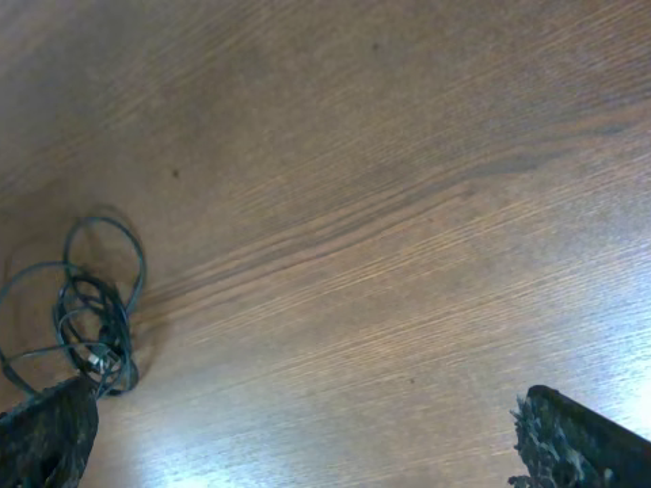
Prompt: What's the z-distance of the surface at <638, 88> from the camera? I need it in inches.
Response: 11 inches

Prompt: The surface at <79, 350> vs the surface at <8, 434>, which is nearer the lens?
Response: the surface at <8, 434>

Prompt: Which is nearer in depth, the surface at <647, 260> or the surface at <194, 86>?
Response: the surface at <647, 260>

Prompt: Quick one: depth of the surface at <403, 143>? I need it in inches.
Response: 12 inches

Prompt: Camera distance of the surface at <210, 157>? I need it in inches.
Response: 14 inches

